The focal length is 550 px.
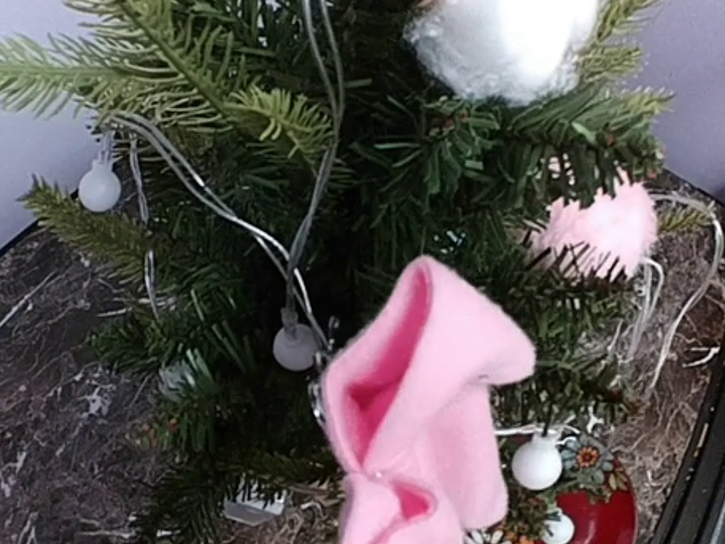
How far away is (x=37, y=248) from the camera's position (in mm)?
541

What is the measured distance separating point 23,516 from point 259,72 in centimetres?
43.0

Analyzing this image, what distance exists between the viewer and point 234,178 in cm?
15.3

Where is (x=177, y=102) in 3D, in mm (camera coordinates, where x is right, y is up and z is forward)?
(-46, 42, 127)

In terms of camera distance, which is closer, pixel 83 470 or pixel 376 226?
pixel 376 226

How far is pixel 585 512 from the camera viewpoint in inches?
15.31

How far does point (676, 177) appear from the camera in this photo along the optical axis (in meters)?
0.69

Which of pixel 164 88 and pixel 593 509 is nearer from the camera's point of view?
pixel 164 88

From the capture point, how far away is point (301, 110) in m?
0.11

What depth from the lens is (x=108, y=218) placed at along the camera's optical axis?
0.19 meters

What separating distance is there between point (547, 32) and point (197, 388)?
0.512ft

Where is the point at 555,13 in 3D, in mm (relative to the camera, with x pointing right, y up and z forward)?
(38, 53, 97)

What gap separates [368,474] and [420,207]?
0.06m

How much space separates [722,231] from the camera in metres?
0.63

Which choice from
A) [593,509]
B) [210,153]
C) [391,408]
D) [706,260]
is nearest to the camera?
[391,408]

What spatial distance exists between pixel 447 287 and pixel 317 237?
0.203 feet

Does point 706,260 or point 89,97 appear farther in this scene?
point 706,260

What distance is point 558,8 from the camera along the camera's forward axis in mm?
98

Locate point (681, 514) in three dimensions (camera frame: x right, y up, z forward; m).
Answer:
(0.282, -0.211, 0.391)

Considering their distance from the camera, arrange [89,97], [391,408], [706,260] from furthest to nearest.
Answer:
[706,260] → [89,97] → [391,408]

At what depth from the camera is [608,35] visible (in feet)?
0.41

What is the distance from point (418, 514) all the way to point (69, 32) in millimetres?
614

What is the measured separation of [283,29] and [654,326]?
0.53 m
